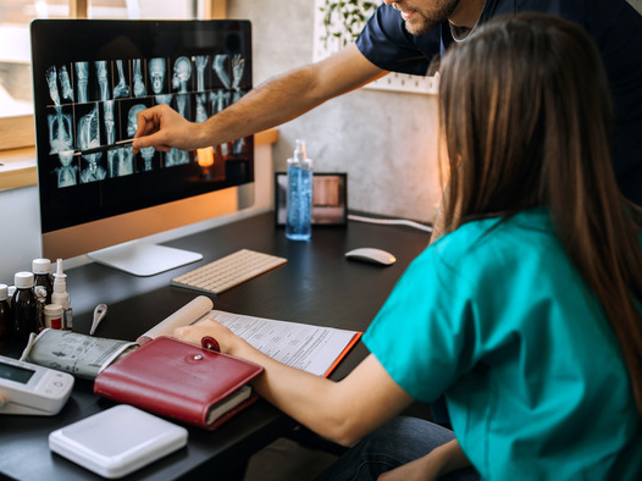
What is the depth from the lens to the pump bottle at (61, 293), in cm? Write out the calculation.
Opposite edges: (56, 259), (68, 329)
Actual size across the line of sight ≈ 12.9 cm
Apparent size = √((68 - 56)² + (329 - 259)²) = 71 px
Focal length ≈ 850 px
Depth = focal length × actual size / apparent size = 850 × 12.9 / 71 = 154.4 cm
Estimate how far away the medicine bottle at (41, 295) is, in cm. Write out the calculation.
Opposite edges: (38, 258), (45, 326)
Actual size across the line of sight ≈ 12.5 cm
Apparent size = √((45 - 38)² + (326 - 258)²) = 68 px
Depth = focal length × actual size / apparent size = 850 × 12.5 / 68 = 156.2 cm
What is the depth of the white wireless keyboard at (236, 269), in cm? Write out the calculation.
Opposite edges: (171, 284), (287, 260)
Actual size across the line of sight ≈ 27.1 cm
Apparent size = √((287 - 171)² + (284 - 260)²) = 118 px
Depth = focal length × actual size / apparent size = 850 × 27.1 / 118 = 195.2 cm
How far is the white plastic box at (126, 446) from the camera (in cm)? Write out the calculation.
Opposite edges: (48, 445), (187, 432)
Actual size across the line of sight ≈ 18.6 cm
Apparent size = √((187 - 48)² + (445 - 432)²) = 140 px
Depth = focal length × actual size / apparent size = 850 × 18.6 / 140 = 112.9 cm
